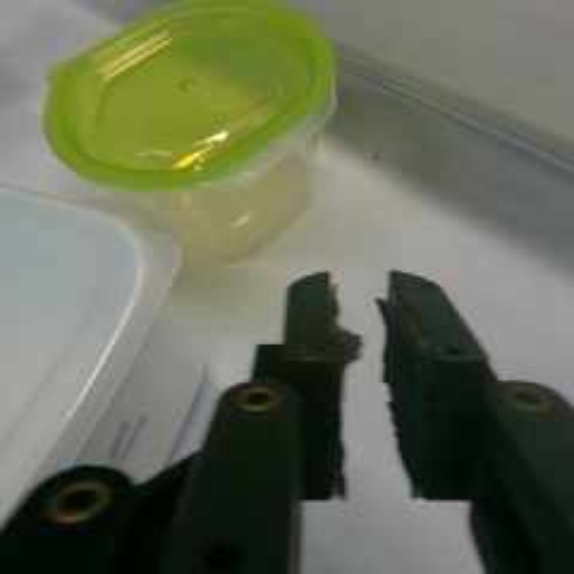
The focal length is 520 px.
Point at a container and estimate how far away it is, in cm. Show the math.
Position in the image: (190, 104)
Opposite edges: (46, 130), (319, 130)
Span in pixels = 319 - 46 = 273 px
Actual span ≈ 9.3 cm
Depth = focal length × actual span / span in pixels = 520 × 9.3 / 273 = 17.7 cm
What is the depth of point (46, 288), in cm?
14.2
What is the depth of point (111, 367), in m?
0.127
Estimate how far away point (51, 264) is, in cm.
14.6
